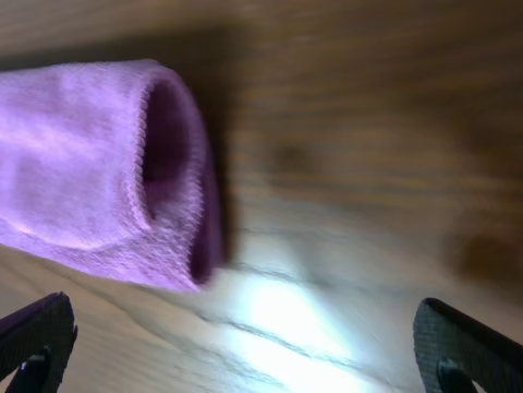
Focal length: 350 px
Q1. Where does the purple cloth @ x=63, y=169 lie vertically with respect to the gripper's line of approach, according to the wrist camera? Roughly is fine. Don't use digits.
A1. two centimetres up

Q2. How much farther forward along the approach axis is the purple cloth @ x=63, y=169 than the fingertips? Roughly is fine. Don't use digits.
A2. seven centimetres

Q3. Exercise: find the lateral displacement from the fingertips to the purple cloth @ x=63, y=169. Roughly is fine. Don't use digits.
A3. eight centimetres left

